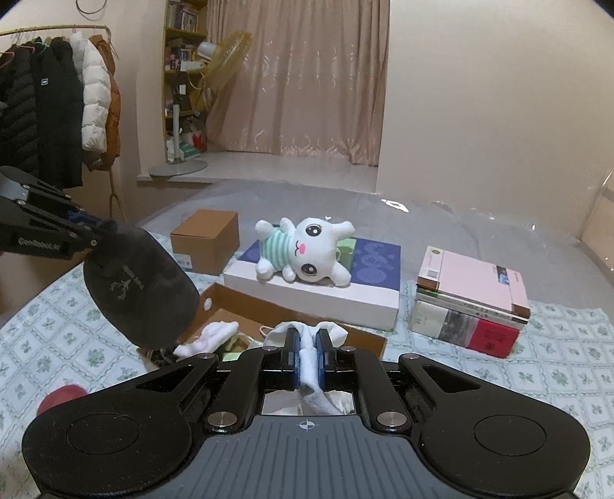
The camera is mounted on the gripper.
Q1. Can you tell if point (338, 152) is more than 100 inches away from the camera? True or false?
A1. False

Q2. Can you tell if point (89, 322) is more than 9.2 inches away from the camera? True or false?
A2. True

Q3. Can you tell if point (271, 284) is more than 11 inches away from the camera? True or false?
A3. True

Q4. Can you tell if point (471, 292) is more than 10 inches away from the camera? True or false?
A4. True

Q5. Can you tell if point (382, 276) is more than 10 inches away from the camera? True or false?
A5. True

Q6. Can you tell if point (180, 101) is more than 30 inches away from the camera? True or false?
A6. True

